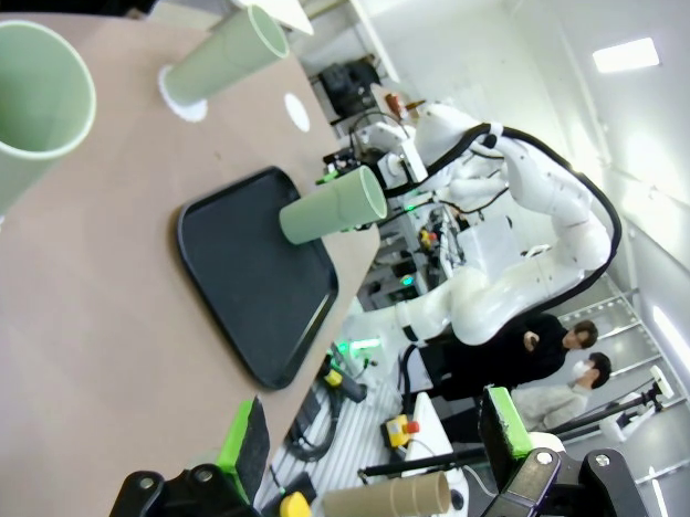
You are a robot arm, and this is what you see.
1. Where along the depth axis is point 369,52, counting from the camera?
3744 millimetres
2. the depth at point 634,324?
3389 millimetres
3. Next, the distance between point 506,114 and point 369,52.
1974 millimetres
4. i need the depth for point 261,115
717 millimetres
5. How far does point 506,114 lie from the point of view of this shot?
4567 millimetres
